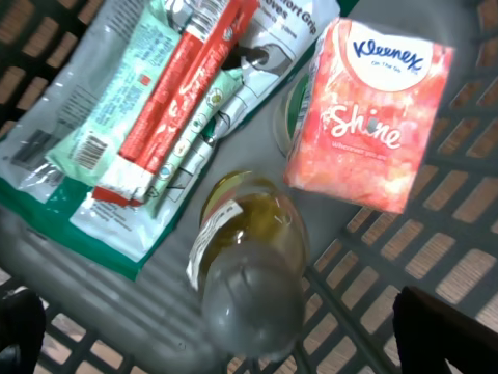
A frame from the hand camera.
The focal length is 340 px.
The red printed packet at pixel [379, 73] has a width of 2.1 in.
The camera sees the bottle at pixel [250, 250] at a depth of 4.2 in.
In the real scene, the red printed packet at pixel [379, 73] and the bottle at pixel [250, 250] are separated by 3.6 in, point to point.
